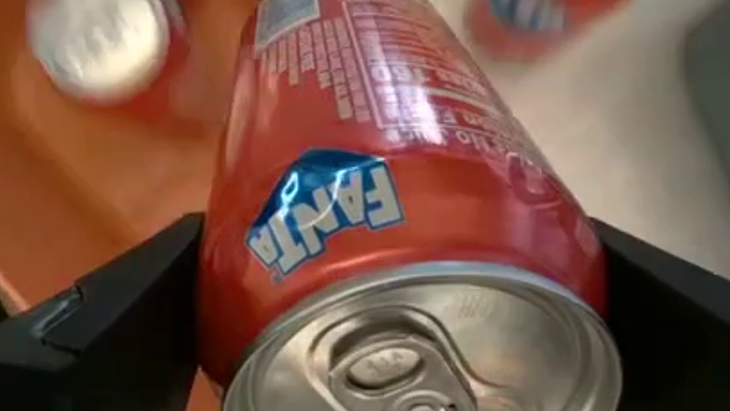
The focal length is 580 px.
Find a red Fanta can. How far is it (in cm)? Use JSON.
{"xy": [393, 174], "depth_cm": 7.6}
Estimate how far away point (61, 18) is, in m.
0.241
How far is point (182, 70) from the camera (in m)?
0.263
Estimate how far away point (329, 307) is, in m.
0.069
